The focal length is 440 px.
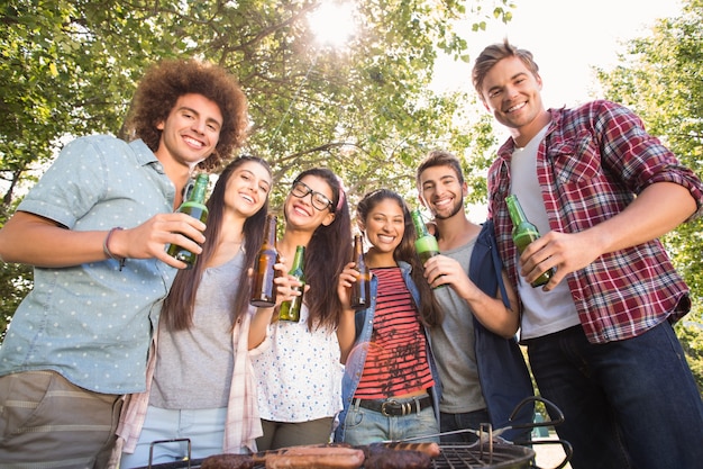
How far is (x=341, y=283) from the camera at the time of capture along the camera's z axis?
9.33 ft

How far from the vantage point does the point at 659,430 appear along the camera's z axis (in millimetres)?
1806

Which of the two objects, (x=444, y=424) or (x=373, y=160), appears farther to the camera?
(x=373, y=160)

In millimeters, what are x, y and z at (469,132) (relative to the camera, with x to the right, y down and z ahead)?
(3035, -2618, 11258)

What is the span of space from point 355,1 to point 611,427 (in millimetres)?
6894

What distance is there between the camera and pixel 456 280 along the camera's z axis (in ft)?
7.84

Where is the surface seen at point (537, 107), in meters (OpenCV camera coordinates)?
(1.12, -0.77, 2.66)

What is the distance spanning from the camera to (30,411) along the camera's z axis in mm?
1627

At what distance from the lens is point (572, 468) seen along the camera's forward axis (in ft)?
7.64

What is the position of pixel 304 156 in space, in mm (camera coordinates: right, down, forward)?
(-1057, -1758, 9969)

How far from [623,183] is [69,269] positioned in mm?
2577

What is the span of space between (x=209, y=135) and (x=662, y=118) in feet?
49.0

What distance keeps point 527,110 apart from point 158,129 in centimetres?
224

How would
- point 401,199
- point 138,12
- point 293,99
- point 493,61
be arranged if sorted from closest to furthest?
point 493,61
point 401,199
point 138,12
point 293,99

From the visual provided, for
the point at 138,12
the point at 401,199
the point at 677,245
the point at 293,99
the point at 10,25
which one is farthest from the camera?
the point at 677,245

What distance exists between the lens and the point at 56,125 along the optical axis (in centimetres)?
778

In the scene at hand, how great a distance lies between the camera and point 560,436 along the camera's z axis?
7.77 ft

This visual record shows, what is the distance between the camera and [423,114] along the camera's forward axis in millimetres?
8000

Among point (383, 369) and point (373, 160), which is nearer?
point (383, 369)

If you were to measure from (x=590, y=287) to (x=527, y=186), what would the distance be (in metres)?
0.77

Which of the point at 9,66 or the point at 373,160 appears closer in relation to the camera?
the point at 9,66

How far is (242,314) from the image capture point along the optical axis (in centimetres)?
247

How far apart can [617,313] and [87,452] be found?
2.32m
